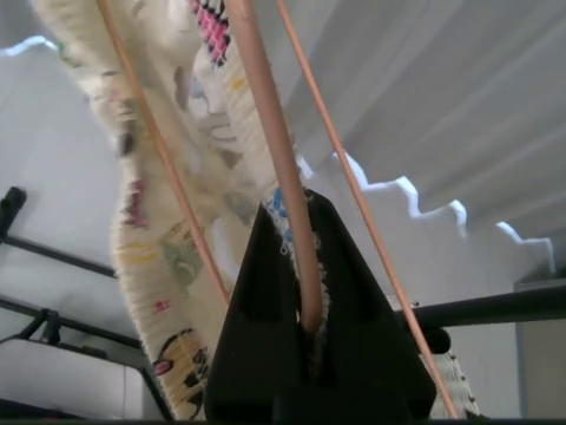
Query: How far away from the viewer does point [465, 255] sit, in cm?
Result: 133.1cm
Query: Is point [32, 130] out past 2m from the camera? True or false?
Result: false
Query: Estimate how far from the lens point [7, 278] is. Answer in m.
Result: 0.883m
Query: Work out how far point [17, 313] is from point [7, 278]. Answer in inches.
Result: 3.6in
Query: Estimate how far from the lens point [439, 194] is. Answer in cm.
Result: 124.6cm
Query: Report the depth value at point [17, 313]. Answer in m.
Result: 0.864m
